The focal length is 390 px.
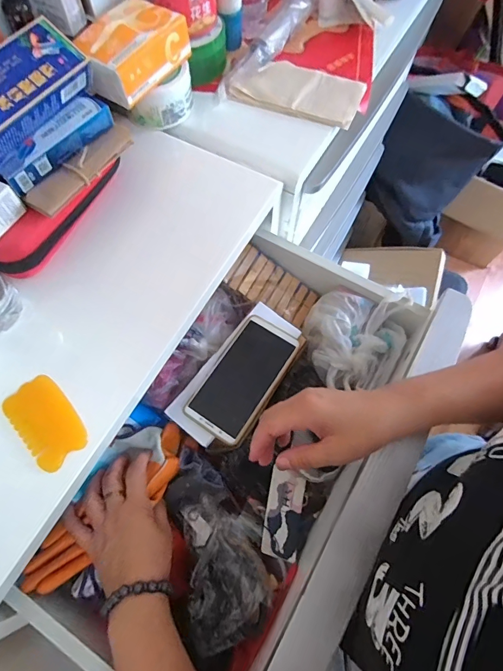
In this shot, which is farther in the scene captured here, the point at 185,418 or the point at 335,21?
the point at 335,21

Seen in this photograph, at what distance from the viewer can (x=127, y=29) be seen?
43.3 cm

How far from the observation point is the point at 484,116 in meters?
1.074

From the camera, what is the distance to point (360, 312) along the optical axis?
0.504 metres

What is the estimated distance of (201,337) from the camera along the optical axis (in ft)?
1.682

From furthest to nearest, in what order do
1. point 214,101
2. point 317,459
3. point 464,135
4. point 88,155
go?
point 464,135
point 214,101
point 88,155
point 317,459

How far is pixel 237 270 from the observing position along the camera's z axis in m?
0.539

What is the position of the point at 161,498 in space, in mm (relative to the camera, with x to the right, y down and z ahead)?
(-101, 183, 434)

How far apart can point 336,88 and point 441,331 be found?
37.3 centimetres

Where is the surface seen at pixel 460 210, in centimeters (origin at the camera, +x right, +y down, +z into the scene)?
(69.5, -41.6, 132.5)

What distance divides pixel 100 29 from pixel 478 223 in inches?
50.52

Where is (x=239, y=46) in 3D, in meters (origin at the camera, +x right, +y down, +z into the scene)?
(-0.020, -0.439, 0.593)

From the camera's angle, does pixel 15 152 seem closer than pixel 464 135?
Yes

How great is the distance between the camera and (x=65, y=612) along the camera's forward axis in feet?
1.264

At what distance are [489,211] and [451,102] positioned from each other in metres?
0.384

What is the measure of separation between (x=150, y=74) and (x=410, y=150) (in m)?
0.850

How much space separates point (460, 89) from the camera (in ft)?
3.263

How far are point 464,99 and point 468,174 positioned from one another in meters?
0.195

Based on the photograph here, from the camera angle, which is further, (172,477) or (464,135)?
(464,135)

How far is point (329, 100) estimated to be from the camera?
1.796 feet

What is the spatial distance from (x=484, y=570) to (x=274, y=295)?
38.6 centimetres

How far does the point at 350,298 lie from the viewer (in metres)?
0.502

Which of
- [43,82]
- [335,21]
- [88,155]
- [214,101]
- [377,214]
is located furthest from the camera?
[377,214]
